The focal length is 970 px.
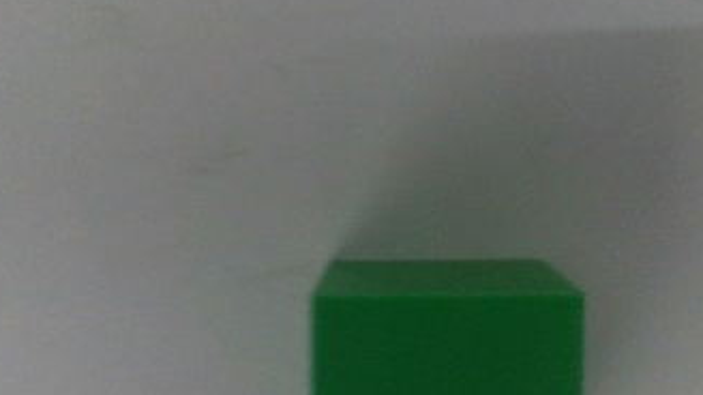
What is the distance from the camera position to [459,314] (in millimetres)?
172

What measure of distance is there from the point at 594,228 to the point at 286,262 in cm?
7.0

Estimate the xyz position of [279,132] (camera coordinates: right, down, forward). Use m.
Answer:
(-0.016, -0.015, 0.219)

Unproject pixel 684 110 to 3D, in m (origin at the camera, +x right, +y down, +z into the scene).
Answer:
(0.075, -0.019, 0.217)

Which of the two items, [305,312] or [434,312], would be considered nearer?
[434,312]

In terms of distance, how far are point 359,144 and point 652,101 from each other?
66 millimetres

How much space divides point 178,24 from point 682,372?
5.43 inches

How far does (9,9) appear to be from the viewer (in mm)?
219

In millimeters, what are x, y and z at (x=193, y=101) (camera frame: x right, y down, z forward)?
(-35, -21, 219)

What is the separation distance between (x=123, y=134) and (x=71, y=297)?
3.9 centimetres

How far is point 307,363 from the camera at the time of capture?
0.723 ft

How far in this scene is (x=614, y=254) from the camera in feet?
0.715

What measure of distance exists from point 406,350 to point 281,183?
6.1cm

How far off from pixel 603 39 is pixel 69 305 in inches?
5.28

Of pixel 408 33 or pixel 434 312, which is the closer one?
pixel 434 312

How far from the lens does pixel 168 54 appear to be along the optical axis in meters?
0.219

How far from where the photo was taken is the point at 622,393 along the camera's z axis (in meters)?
0.219

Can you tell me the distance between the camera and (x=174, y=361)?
0.220m

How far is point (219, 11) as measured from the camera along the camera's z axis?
0.218 m

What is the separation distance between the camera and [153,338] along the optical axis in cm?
22.0
